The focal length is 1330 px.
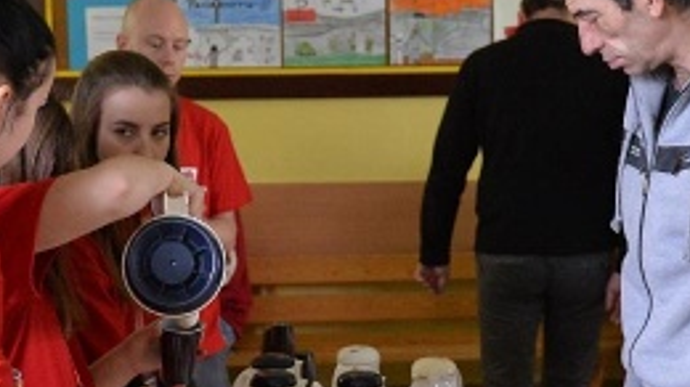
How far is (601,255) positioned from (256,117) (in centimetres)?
167

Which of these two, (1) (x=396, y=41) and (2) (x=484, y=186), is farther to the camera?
(1) (x=396, y=41)

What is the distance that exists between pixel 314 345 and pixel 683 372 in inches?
114

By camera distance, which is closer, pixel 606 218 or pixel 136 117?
pixel 136 117

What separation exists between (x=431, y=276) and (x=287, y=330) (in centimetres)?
158

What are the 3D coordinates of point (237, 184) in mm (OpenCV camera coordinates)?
(-267, -22, 3381)

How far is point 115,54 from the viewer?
2.30m

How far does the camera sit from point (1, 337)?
1516 mm

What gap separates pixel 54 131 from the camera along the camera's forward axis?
6.11 feet

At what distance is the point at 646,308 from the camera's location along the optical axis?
2087 mm

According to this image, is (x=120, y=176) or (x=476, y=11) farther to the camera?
(x=476, y=11)

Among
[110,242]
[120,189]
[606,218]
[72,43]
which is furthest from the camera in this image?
[72,43]

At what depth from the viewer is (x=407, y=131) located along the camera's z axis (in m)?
4.88

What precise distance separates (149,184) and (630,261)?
0.89 meters

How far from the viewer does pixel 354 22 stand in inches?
189

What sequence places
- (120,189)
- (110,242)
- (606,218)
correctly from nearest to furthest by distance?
(120,189), (110,242), (606,218)

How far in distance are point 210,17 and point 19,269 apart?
10.7 ft

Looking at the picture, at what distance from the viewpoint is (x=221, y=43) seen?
4.78m

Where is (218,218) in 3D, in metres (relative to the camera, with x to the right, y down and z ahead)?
(-0.29, 0.06, 3.10)

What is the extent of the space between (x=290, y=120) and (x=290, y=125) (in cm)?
2

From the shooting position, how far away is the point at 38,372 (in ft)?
5.25

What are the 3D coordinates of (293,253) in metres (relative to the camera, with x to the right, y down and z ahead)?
(-0.19, 0.22, 4.85)

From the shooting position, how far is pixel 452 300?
480 centimetres
